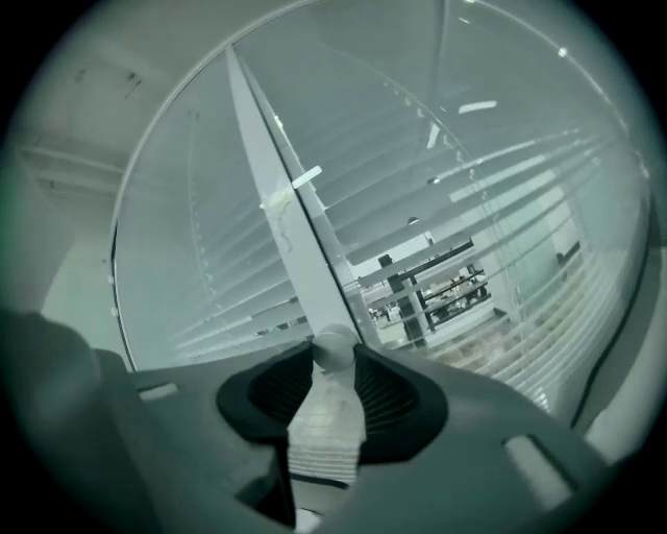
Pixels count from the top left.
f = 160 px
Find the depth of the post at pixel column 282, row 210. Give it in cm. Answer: 12.3 centimetres
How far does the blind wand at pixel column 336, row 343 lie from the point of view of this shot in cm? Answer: 10.2 centimetres
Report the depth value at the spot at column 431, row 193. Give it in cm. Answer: 11.5 centimetres
